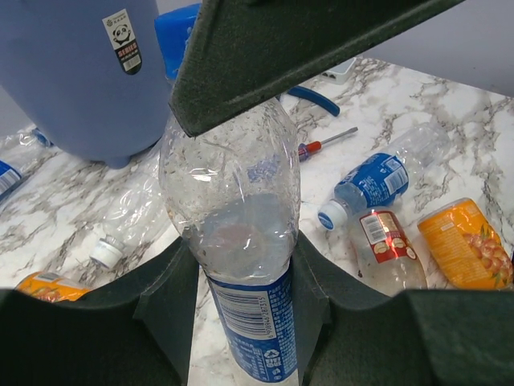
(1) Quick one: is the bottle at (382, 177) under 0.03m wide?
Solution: nope
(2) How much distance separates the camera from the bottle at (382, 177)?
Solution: It's about 0.371m away.
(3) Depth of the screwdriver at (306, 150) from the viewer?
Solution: Close to 0.461m.
